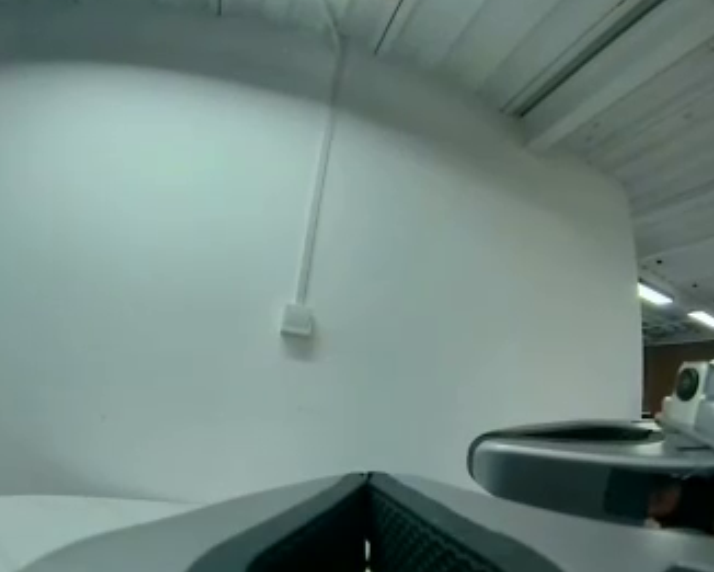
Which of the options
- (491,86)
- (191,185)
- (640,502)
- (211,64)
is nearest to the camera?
(640,502)

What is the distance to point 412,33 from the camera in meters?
1.255

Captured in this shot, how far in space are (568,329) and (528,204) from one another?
24.26 inches

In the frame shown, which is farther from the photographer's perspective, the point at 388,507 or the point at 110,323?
the point at 110,323

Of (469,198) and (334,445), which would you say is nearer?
(334,445)

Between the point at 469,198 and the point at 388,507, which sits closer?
the point at 388,507

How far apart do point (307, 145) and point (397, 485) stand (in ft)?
3.987

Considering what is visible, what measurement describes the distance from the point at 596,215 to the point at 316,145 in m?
1.586

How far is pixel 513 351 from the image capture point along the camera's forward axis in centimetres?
123.5

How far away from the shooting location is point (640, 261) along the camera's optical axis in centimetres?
274.6

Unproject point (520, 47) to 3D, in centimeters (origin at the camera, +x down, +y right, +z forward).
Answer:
(-106.7, 70.4, 120.6)

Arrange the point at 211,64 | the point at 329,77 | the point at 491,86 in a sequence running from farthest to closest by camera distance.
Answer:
the point at 491,86, the point at 329,77, the point at 211,64

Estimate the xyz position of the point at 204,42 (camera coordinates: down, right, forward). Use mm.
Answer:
(-991, -615, 1126)

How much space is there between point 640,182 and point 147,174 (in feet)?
8.962

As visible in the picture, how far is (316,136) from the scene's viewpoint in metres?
1.168

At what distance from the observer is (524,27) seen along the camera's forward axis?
1112mm

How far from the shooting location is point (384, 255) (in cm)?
114.4

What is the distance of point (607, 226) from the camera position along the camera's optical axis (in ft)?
5.416

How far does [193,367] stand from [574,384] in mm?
1555

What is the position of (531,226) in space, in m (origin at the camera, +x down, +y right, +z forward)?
(-0.283, 0.801, 1.415)

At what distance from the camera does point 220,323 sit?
36.73 inches

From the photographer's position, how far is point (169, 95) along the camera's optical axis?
1036mm

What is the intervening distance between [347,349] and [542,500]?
3.110 feet
